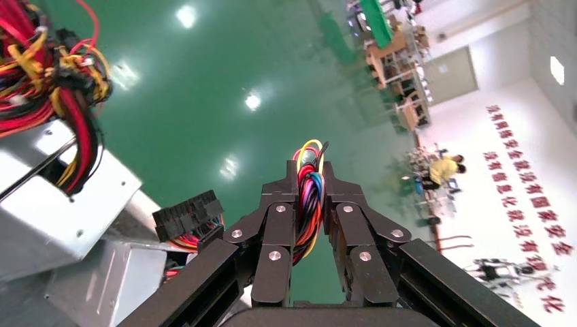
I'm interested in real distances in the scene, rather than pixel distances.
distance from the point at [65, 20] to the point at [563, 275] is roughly 6.49 m
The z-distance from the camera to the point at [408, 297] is 0.09 m.
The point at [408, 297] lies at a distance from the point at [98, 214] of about 0.25 m.
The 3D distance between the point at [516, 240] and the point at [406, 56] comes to 3.77 m.
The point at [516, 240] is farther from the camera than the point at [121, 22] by 3.56 m.
